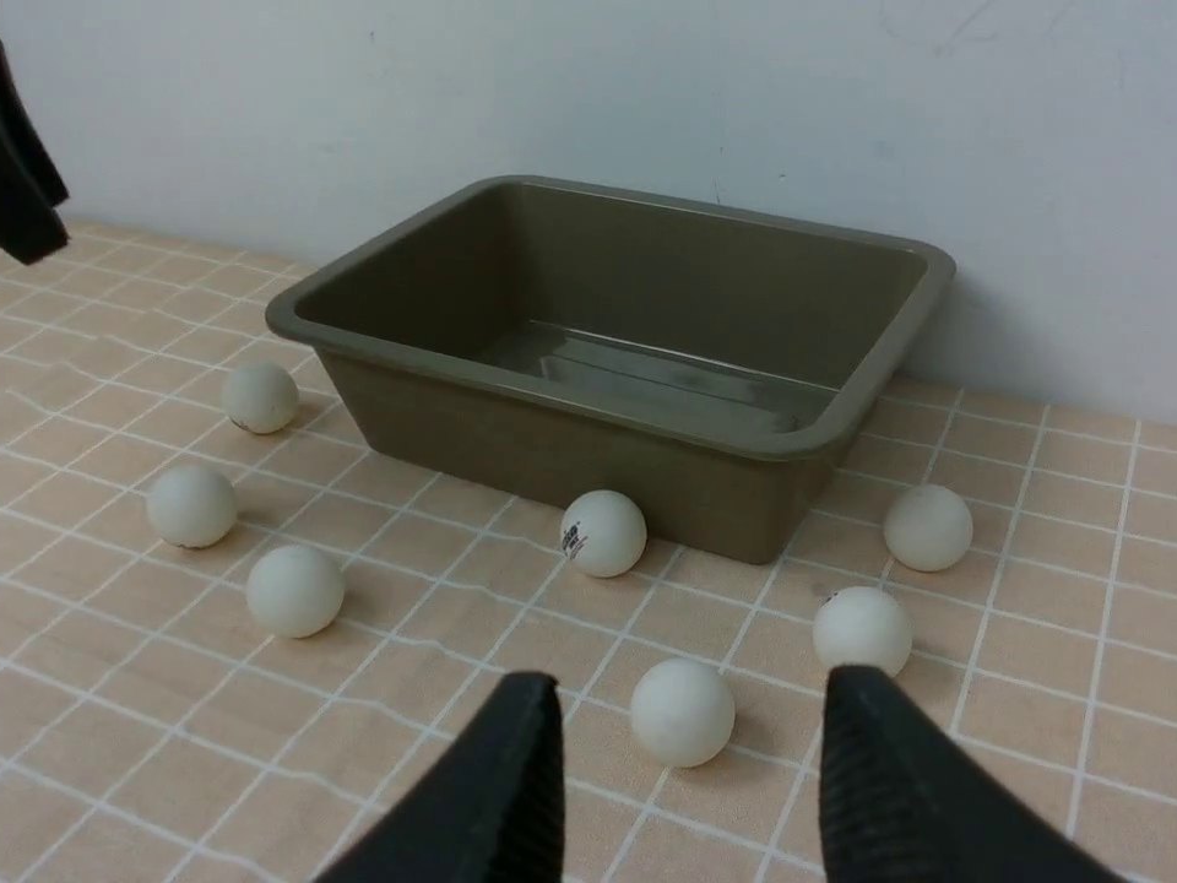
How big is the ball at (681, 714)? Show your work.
Actual size ~ 4.0 cm
Edge pixels: (665, 765), (699, 662)
Apparent size = sqrt((699 - 665)**2 + (765 - 662)**2) = 108 px
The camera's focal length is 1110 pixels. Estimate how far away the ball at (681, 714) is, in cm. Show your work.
Distance = focal length * actual size / apparent size = 1110 * 4.0 / 108 = 41.1 cm
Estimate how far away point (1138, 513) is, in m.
0.56
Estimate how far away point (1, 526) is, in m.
0.57
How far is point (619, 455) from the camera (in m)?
0.51
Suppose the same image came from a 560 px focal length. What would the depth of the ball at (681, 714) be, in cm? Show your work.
Distance = focal length * actual size / apparent size = 560 * 4.0 / 108 = 20.7 cm
